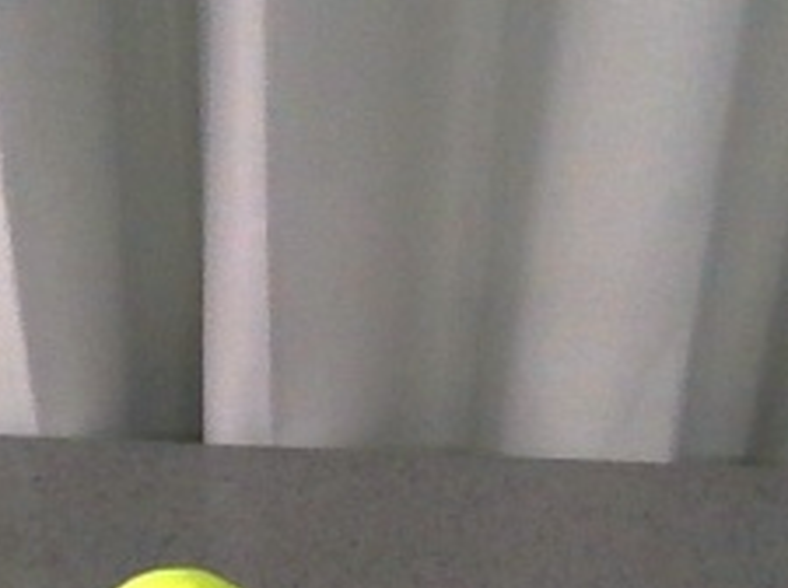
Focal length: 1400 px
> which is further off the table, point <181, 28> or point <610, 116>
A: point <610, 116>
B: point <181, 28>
B: point <181, 28>
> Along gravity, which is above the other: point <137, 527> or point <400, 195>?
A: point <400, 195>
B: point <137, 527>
A: point <400, 195>
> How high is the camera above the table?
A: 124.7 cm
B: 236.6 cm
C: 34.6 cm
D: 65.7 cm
C: 34.6 cm
